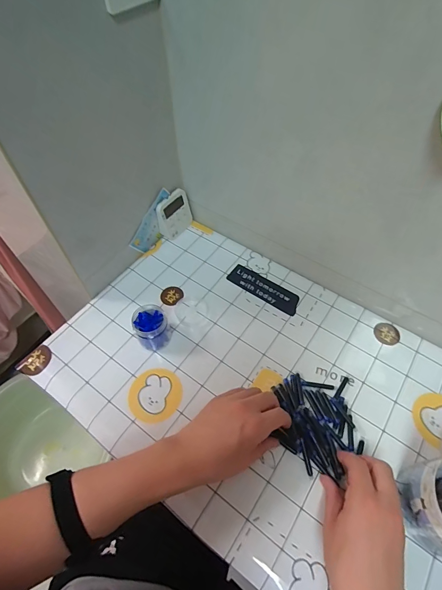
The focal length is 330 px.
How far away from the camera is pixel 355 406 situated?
473mm

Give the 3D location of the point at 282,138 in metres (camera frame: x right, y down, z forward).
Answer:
(0.089, -0.226, 0.470)

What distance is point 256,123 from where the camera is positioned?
48.2cm

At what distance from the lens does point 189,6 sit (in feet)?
1.342

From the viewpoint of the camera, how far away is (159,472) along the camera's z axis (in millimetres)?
338

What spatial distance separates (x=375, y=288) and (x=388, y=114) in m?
0.270

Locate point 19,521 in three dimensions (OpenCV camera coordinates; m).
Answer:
(-0.188, 0.211, 0.303)

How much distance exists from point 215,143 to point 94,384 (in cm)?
43.8

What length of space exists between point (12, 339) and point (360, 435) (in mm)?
1042

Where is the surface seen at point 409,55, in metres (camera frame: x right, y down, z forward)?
(0.180, -0.229, 0.311)

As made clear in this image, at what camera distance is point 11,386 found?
3.474ft

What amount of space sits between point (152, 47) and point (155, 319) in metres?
0.386

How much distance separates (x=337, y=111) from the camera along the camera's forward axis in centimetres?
39.1

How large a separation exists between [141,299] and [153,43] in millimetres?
378

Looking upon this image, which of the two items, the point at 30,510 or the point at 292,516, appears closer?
the point at 30,510

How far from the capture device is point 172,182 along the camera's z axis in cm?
63.4

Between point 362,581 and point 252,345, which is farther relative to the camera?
point 252,345

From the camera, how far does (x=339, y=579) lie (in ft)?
1.004

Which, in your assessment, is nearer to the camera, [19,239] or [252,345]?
[252,345]

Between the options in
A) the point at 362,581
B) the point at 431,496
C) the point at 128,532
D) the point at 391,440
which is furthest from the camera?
the point at 128,532

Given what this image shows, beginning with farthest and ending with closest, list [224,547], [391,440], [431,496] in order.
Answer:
[391,440] → [224,547] → [431,496]

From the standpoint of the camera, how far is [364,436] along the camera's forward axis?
446 millimetres

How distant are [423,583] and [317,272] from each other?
0.430 m
